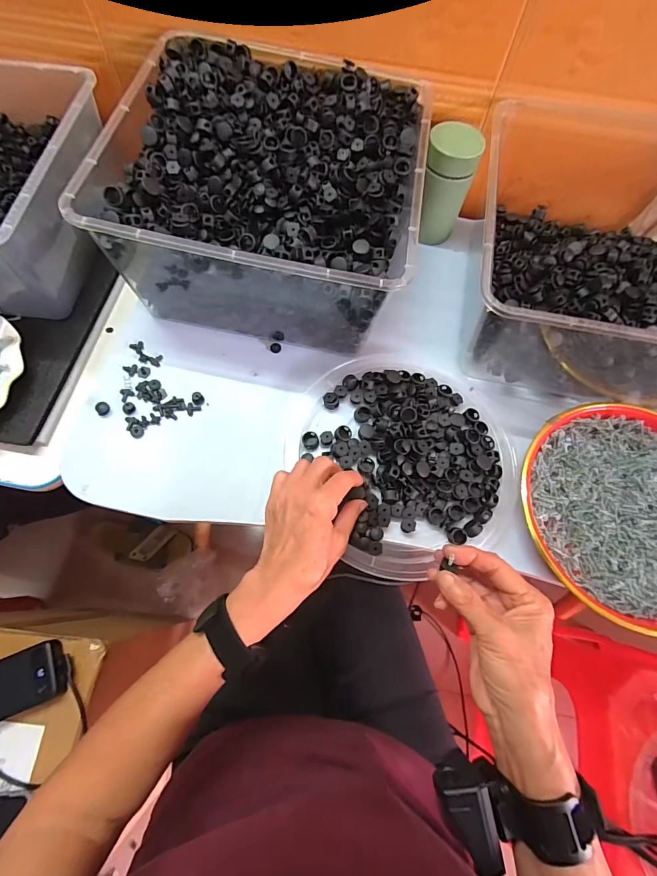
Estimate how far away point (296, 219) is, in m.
0.359
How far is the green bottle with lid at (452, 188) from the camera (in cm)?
48.9
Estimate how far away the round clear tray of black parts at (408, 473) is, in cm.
41.3
